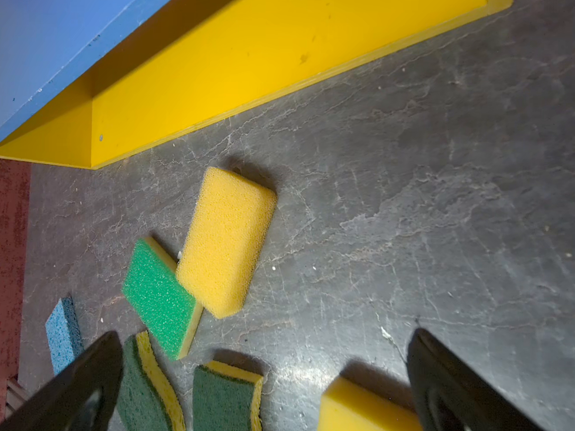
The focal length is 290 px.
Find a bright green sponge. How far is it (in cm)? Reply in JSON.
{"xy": [161, 297], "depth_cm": 30.9}
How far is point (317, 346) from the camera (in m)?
0.225
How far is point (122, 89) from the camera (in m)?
0.409
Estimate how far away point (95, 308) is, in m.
0.428
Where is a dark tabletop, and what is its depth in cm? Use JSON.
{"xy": [480, 200], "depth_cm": 17.3}
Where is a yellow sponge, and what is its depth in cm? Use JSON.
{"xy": [226, 240], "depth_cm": 25.5}
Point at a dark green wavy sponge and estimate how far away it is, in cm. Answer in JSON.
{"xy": [146, 393], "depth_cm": 30.6}
